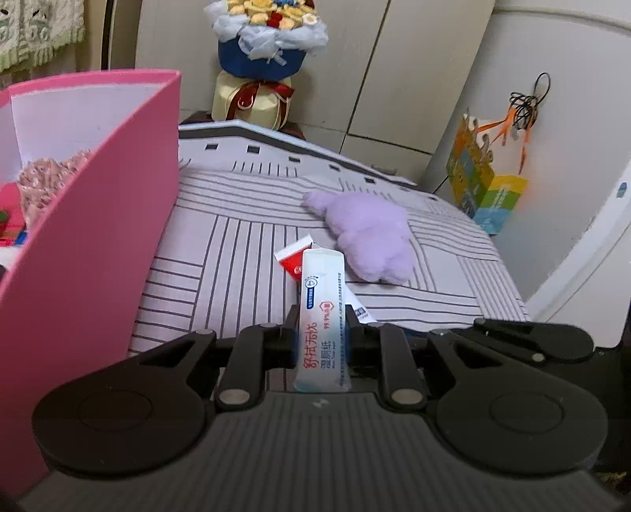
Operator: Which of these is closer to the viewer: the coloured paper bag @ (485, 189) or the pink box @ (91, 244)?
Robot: The pink box is closer to the camera.
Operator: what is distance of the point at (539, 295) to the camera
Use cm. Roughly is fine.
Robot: 51 centimetres.
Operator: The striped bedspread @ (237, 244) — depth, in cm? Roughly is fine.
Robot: The camera is 23 centimetres from the striped bedspread @ (237, 244).
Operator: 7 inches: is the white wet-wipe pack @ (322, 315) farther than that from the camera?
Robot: no
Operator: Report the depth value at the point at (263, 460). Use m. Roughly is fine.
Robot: Roughly 0.04 metres from the viewpoint.
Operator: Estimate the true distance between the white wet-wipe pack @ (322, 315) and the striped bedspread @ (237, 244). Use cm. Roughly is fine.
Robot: Just about 12 centimetres.
